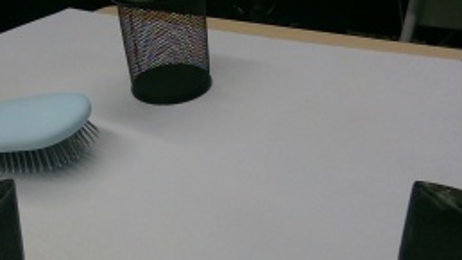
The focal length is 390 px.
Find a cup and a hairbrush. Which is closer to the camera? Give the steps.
Cup: at (160, 2), depth ≈ 31.4 cm
Hairbrush: at (25, 137), depth ≈ 27.4 cm
Compare the depths: 27.4 < 31.4
Closer: hairbrush
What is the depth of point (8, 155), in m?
0.318
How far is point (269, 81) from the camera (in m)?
0.388
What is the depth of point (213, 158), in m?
0.298
